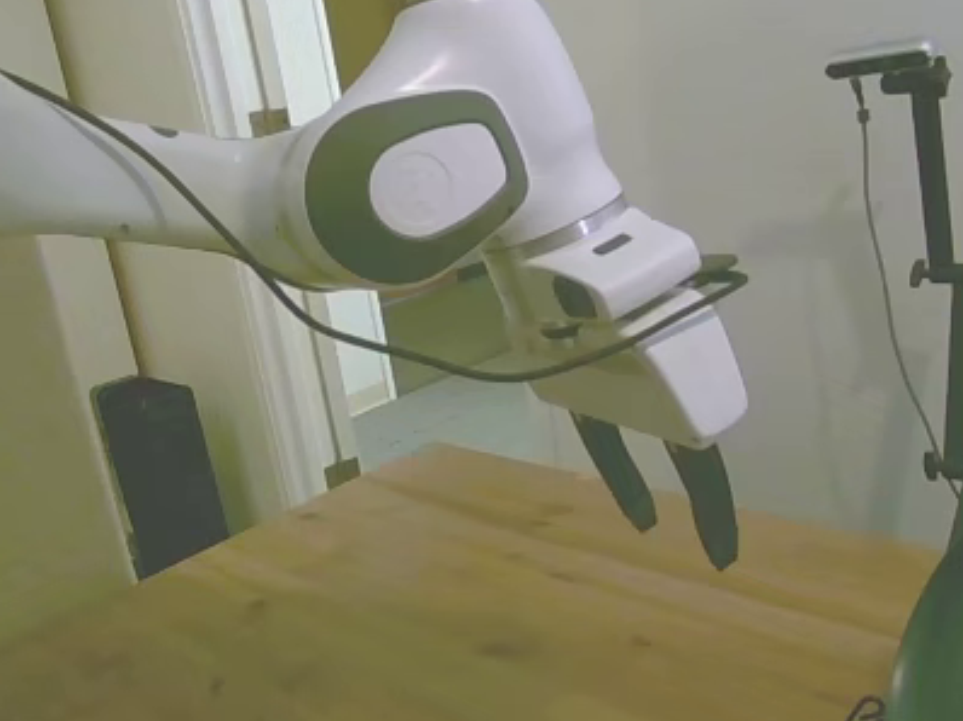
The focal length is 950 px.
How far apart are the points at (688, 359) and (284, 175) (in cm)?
21.8
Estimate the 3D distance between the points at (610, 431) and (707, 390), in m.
0.150
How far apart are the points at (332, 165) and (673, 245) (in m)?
0.171
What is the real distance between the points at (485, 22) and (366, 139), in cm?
9.2
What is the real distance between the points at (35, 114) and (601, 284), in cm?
27.5
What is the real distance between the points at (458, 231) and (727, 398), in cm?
16.0
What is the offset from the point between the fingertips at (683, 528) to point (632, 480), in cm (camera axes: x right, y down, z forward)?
-3.0, -2.7, 2.7
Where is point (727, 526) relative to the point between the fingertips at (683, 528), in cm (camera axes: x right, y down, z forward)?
2.0, -1.1, -4.6
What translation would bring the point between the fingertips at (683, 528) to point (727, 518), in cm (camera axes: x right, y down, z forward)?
2.0, -1.5, -4.8
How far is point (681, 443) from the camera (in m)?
0.520
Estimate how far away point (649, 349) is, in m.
0.470
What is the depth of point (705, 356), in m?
0.479
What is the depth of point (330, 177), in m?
0.431
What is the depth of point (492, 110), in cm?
46.2
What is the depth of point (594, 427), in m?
0.612
